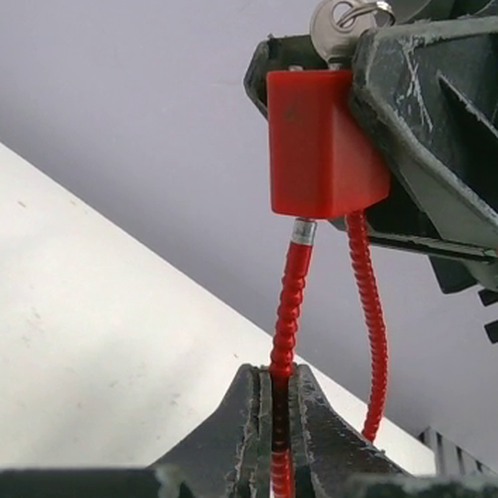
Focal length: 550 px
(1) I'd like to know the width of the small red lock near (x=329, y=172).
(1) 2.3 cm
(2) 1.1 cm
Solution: (1)
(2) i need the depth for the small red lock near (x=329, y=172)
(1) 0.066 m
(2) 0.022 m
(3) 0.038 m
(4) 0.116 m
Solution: (4)
